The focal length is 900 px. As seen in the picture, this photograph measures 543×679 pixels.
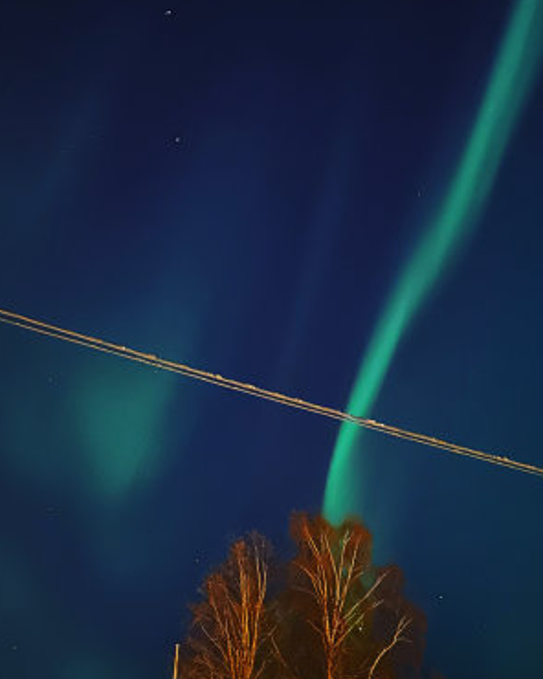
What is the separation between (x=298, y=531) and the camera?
26388 mm

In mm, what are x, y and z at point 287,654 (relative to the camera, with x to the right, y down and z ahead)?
(494, 9993, 27697)

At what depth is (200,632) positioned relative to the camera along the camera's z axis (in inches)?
1056

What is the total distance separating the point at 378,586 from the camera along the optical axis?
27.4m

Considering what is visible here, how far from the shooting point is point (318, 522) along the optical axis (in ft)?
86.7

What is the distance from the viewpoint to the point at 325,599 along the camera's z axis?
81.1 ft

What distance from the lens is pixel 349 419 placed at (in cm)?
1003

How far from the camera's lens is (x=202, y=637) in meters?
26.7

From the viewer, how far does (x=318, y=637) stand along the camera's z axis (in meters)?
27.0

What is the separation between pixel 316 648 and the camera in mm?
27149
